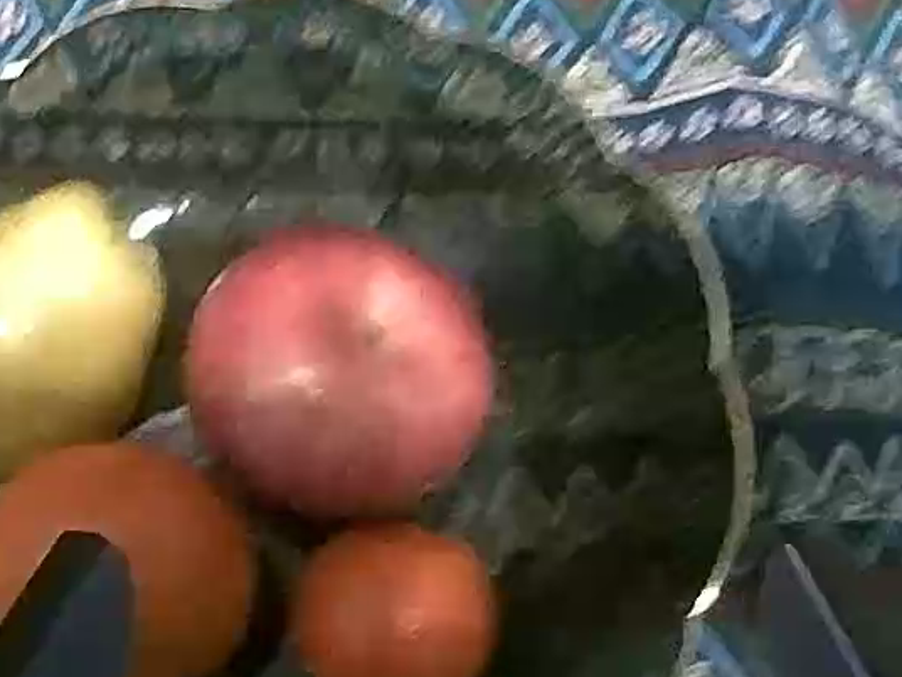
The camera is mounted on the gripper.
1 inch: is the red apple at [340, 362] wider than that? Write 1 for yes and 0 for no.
1
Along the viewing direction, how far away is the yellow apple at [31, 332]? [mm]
About 228 millimeters
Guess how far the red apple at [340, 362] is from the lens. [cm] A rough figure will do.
About 23 centimeters
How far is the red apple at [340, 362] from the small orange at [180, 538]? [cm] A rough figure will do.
About 5 centimeters
